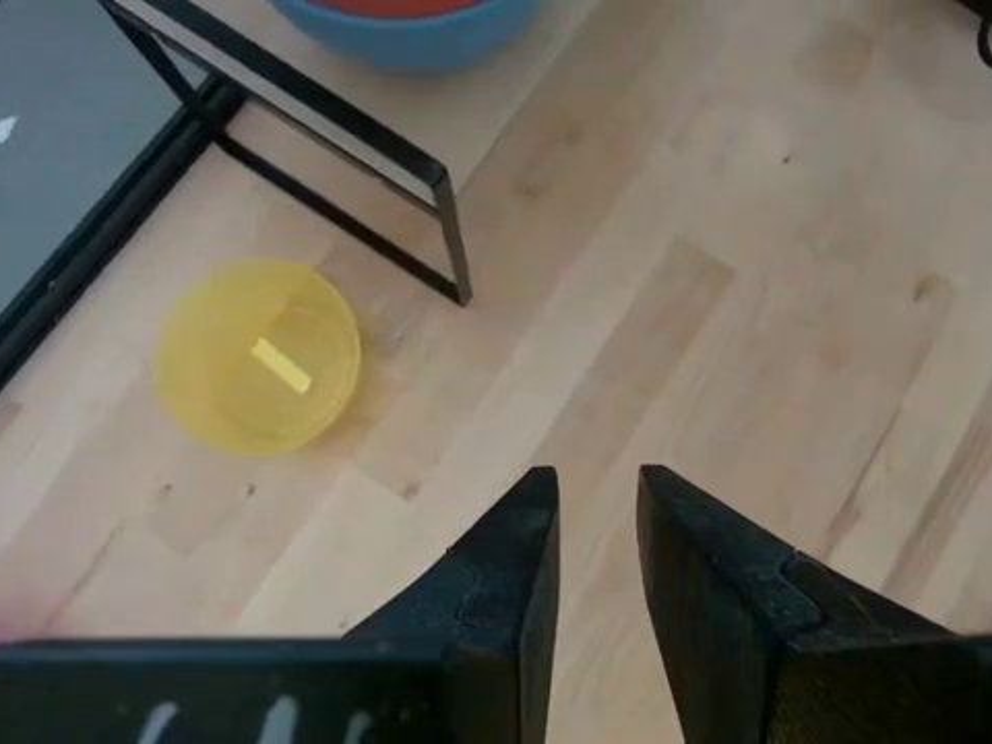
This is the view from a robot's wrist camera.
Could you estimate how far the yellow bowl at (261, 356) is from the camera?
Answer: roughly 43.1 centimetres
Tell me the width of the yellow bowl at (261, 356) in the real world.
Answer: roughly 12.3 centimetres
